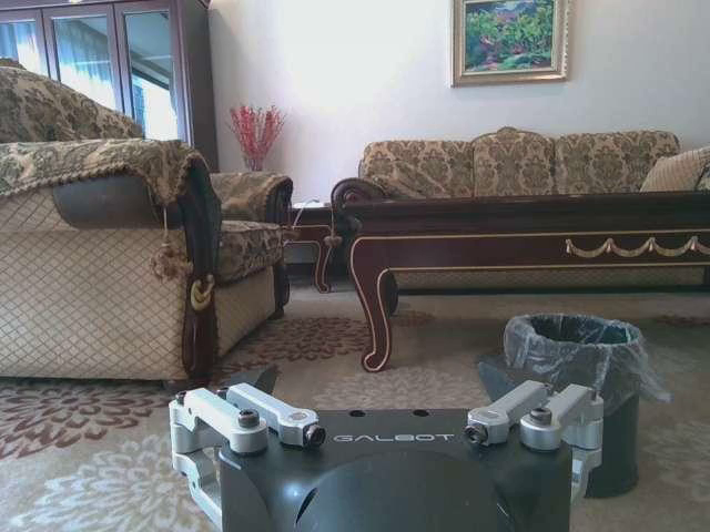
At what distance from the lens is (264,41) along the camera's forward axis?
10.581ft

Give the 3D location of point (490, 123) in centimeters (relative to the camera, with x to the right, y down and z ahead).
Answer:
(96.8, -107.5, 314.8)

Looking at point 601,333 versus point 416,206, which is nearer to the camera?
point 601,333

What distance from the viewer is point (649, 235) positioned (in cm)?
118.7

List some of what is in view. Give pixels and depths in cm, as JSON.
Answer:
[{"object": "trash bin", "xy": [577, 355], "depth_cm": 69.3}]

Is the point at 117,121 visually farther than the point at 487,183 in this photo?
No

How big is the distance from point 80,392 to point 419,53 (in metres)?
2.970

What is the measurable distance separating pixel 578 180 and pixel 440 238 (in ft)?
6.637

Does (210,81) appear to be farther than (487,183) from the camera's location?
Yes

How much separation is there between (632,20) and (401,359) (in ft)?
10.047

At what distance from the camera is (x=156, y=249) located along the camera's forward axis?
1.085 m

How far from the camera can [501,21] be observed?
119.47 inches

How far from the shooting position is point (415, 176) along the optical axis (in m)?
2.482

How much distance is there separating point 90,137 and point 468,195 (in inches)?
85.43

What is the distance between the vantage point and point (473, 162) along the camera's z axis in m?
2.936

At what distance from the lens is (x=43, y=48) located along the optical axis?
116.84 inches

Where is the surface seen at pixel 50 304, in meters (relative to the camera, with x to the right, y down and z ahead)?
(-0.818, 0.086, 1.156)

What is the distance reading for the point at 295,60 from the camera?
10.573 feet
